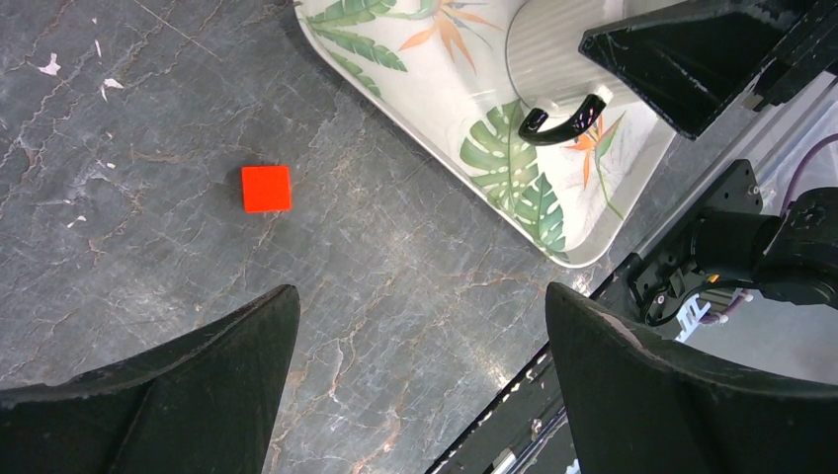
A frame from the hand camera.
Query: The gripper won't move. Which way, right or left in this image, does the red square have to travel to get in line with it? Return JSON.
Result: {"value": "right"}
Query: In the camera image, which side of the gripper is the mug on: left or right? Return JSON.
Result: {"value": "right"}
Query: With the leaf-print tray @ (414, 49) as reference, answer right or left: where is the red square in the image? Return JSON.
Result: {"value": "left"}
Query: gripper goes 200 millimeters forward, fingertips short of the mug? Return JSON.
Result: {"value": false}
